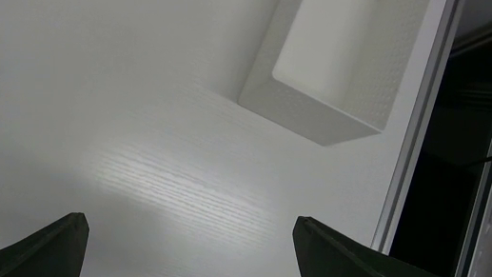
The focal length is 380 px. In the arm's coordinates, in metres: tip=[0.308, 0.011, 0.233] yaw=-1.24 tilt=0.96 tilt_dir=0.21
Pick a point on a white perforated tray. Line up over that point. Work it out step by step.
White perforated tray: at (360, 1)
Going straight down, the gripper lands at: (147, 213)
Error right in the image ≈ 0.255 m
Error up in the image ≈ 0.257 m
Image right, in the arm's axes = (cos(yaw), sin(yaw)) = (cos(-1.24), sin(-1.24)) = (0.325, -0.946)
Image up, in the arm's axes = (-sin(yaw), cos(yaw)) = (0.946, 0.325)
Move = error right · image right + error up · image up = 0.255 · (0.325, -0.946) + 0.257 · (0.946, 0.325) = (0.326, -0.158) m
Target = tip + move = (0.308, 0.011) + (0.326, -0.158) = (0.634, -0.147) m
Distance to move = √(0.326² + (-0.158)²) = 0.362 m
Already lined up (within 0.02 m)? 0.362 ≥ 0.02, so no
